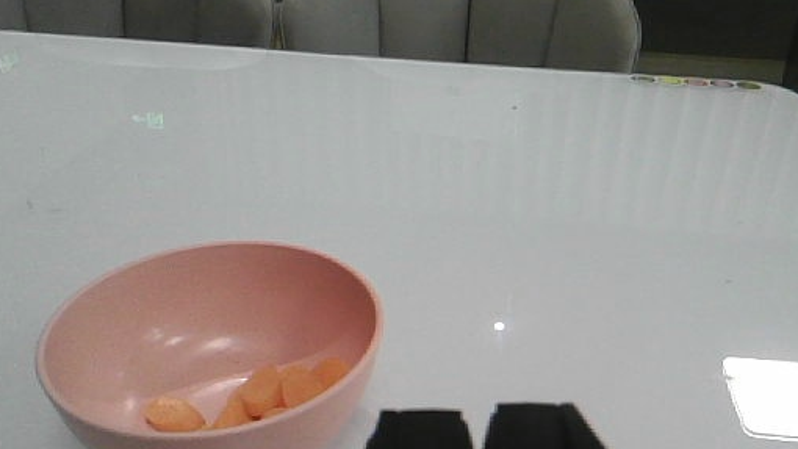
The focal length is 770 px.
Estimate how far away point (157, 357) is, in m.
0.358
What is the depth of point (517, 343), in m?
0.420
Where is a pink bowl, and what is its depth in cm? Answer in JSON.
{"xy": [185, 321], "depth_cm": 37.1}
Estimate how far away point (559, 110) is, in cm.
74.3
